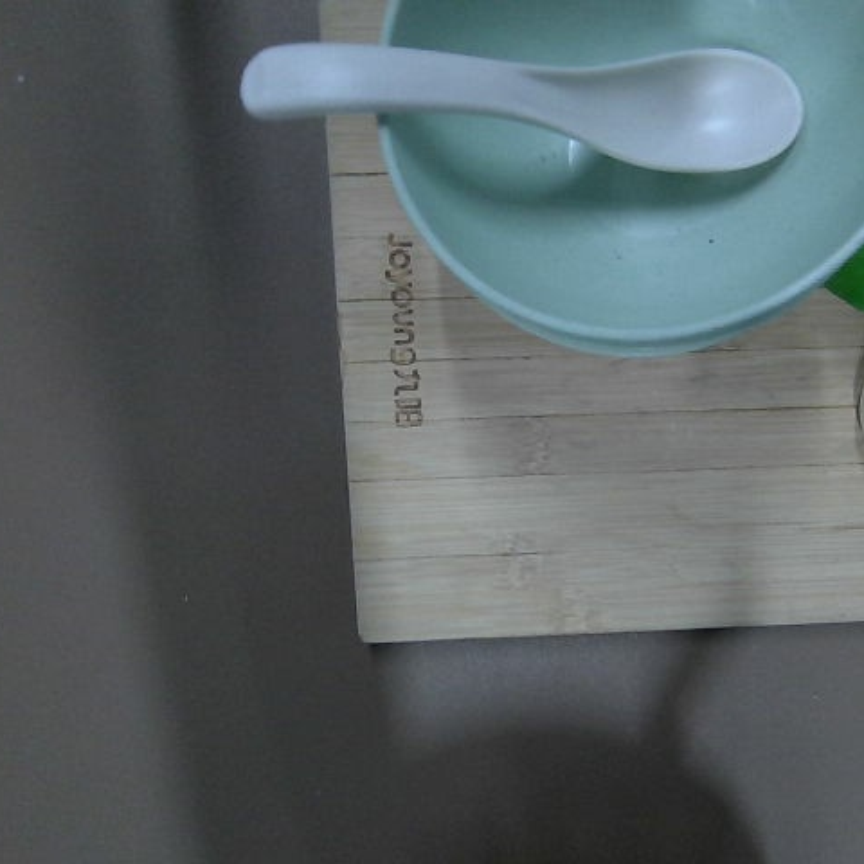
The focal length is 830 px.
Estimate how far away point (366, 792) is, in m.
0.339
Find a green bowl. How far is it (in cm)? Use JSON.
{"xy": [609, 256], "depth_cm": 24.7}
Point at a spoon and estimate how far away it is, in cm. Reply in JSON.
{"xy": [713, 108], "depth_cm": 23.8}
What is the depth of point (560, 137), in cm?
25.3
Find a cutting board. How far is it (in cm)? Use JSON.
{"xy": [544, 486], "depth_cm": 31.6}
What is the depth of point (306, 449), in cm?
32.1
